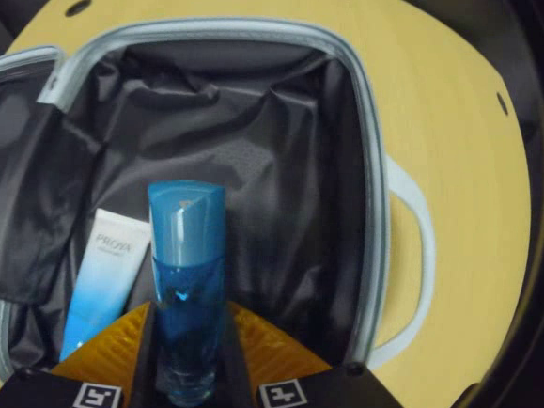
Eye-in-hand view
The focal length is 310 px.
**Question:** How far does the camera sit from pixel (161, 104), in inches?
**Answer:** approximately 9.9in

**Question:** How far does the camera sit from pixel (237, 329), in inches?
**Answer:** approximately 4.6in

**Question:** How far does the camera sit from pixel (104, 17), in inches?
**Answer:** approximately 13.8in

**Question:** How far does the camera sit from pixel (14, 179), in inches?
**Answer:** approximately 6.2in

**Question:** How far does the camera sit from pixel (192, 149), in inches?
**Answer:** approximately 9.8in

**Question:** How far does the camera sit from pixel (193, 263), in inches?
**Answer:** approximately 4.1in

